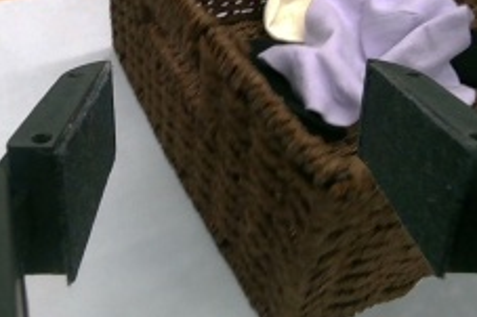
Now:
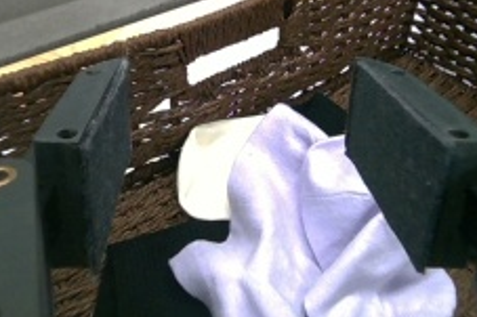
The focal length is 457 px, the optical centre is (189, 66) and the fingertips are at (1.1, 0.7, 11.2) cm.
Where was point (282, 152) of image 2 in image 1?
out of view
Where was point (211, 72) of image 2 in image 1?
out of view
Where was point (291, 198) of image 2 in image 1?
[353, 29]
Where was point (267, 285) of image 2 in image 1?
[336, 56]
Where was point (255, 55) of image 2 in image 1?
out of view
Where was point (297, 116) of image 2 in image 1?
out of view
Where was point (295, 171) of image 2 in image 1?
[357, 11]
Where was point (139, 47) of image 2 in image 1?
out of view
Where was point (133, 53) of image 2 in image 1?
out of view
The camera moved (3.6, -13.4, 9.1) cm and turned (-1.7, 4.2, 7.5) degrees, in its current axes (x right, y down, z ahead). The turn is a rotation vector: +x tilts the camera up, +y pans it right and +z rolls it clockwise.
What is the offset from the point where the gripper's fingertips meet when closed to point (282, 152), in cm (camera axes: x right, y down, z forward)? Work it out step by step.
Same point in image 1: out of view, so can't triangulate
Depth ~ 28.2 cm
Right of the camera = (x - centre x) * depth / focal length = (282 - 189) * 28.2 / 457 = 5.7 cm
Down from the camera = (y - centre y) * depth / focal length = (152 - 66) * 28.2 / 457 = 5.3 cm
From the fingertips = (right, down, depth) - fingertips = (5.7, 5.3, 28.2) - (1.1, 0.7, 11.2) = (4.6, 4.6, 17.0) cm
If I closed now, would that point be between the fingertips? no
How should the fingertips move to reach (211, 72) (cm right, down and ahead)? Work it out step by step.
Same point in image 1: out of view, so can't triangulate
Depth ~ 30.4 cm
Right of the camera = (x - centre x) * depth / focal length = (211 - 189) * 30.4 / 457 = 1.5 cm
Down from the camera = (y - centre y) * depth / focal length = (72 - 66) * 30.4 / 457 = 0.4 cm
From the fingertips = (right, down, depth) - fingertips = (1.5, 0.4, 30.4) - (1.1, 0.7, 11.2) = (0.4, -0.3, 19.2) cm
If I closed now, would that point be between the fingertips? no
